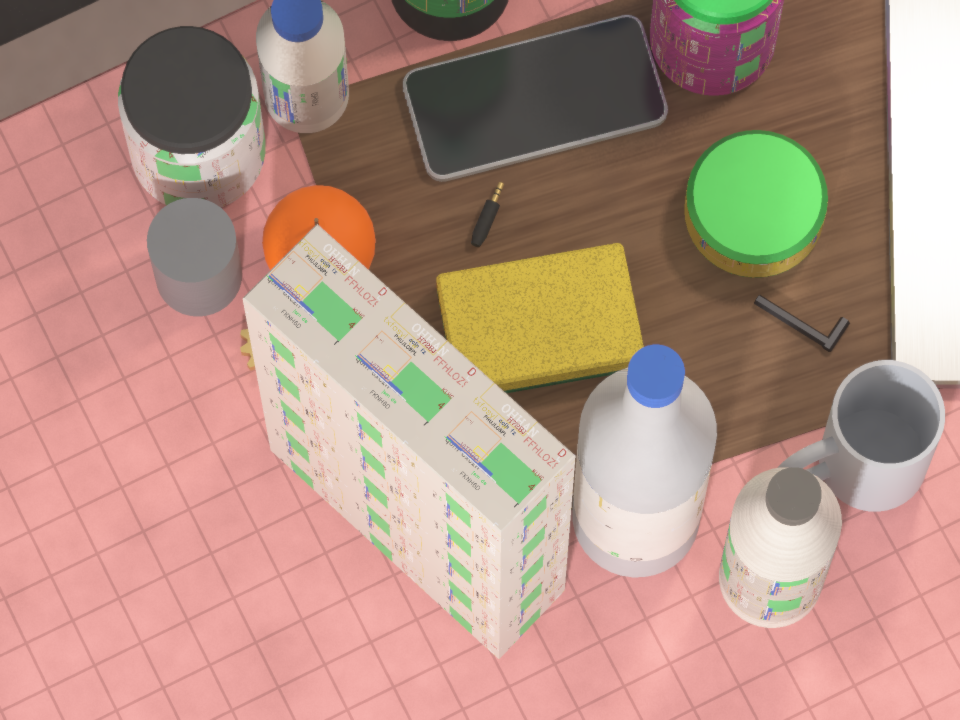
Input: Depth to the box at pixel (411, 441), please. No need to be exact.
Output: 7 feet
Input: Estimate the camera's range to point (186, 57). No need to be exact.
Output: 8 feet
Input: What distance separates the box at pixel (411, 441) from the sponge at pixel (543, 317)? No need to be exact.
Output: 1 foot
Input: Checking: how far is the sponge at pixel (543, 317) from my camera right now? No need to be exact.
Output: 8 feet
